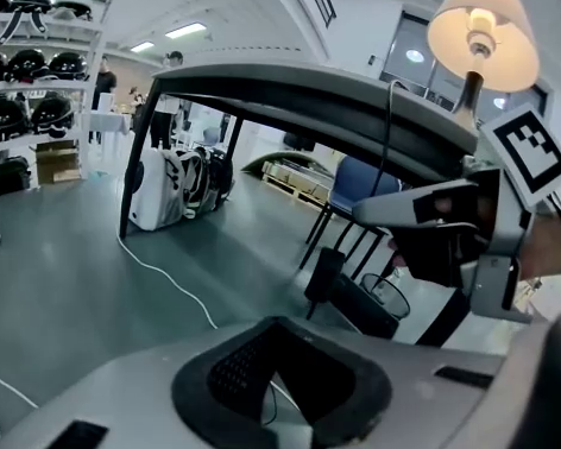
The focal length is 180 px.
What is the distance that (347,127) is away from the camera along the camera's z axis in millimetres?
284

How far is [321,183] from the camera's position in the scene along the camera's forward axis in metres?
2.250

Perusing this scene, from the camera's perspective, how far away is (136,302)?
488 millimetres

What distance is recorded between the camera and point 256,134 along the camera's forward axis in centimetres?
323.3

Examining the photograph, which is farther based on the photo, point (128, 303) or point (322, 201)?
point (322, 201)

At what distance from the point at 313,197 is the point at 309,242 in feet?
3.504

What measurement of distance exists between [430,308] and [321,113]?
1596 millimetres

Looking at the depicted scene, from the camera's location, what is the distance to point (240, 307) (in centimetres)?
65.8

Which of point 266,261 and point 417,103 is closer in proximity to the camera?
point 417,103

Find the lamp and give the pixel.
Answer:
(481, 29)

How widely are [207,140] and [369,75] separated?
3.432 meters

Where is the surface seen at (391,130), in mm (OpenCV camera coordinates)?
(180, -153, 249)

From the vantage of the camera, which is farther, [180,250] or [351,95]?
[180,250]

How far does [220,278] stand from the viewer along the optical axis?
746 millimetres

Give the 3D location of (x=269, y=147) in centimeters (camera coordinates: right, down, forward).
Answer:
(-19.7, -139.9, 314.2)

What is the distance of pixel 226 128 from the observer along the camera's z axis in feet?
12.303

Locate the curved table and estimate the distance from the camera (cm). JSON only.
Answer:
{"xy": [339, 95], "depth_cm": 26.0}

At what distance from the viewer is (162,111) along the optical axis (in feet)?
6.484

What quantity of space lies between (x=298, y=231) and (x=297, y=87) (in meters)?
1.243
